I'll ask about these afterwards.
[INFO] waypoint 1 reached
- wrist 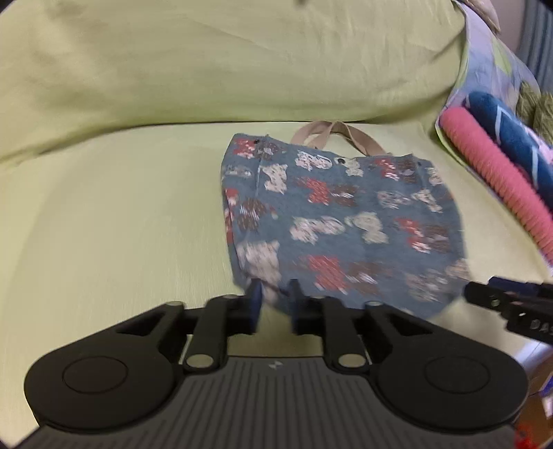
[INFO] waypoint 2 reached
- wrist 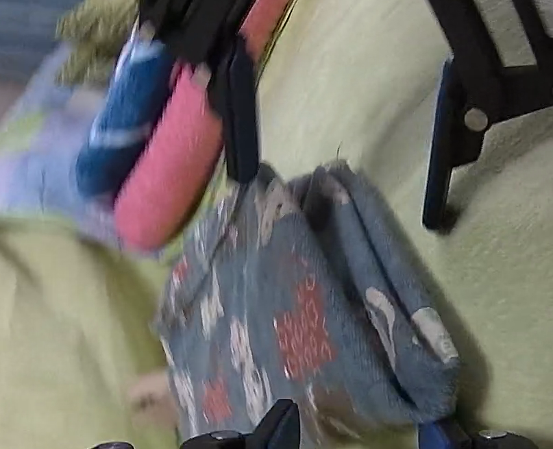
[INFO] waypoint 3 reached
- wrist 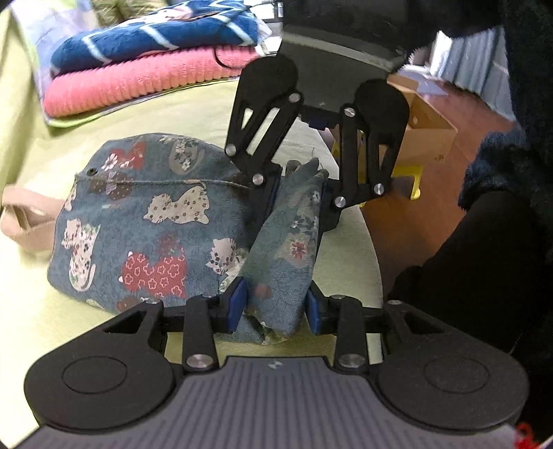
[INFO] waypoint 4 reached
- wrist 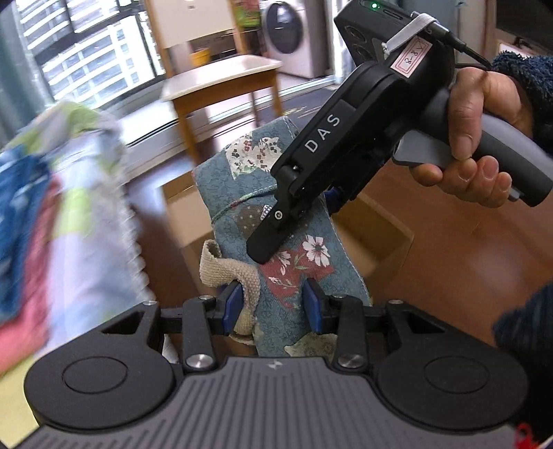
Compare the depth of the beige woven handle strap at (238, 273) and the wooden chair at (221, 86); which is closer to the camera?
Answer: beige woven handle strap
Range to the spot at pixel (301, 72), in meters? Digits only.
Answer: 1.978
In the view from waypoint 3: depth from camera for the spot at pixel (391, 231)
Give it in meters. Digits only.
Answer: 0.736
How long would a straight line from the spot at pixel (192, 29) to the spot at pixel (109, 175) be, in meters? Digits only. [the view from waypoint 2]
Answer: 0.643
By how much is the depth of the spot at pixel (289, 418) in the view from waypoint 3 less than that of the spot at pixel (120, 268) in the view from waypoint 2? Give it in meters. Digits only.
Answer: 0.712
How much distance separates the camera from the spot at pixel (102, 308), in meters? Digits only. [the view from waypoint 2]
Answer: 0.675
